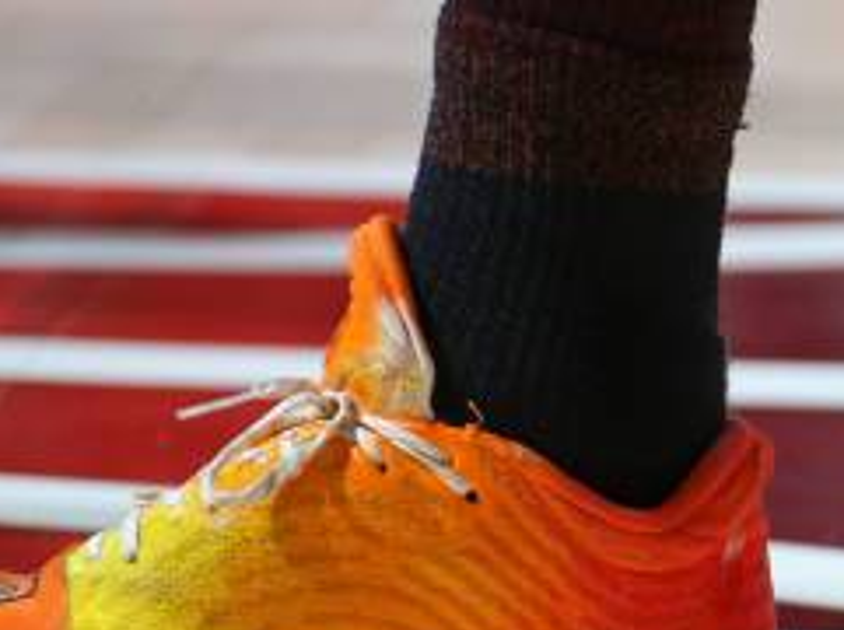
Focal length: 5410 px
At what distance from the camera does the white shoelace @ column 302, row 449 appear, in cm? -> The distance between the lens and the white shoelace @ column 302, row 449 is 166.8 cm.
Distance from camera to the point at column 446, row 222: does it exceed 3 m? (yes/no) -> no
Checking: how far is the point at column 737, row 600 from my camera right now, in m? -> In this image, the depth of the point at column 737, row 600 is roughly 1.712 m.
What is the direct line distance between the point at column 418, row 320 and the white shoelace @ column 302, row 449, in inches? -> The distance separating the point at column 418, row 320 and the white shoelace @ column 302, row 449 is roughly 2.1 in.
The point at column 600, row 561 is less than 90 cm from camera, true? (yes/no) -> no
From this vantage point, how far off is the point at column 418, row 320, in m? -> From the lens, the point at column 418, row 320 is about 1.677 m away.
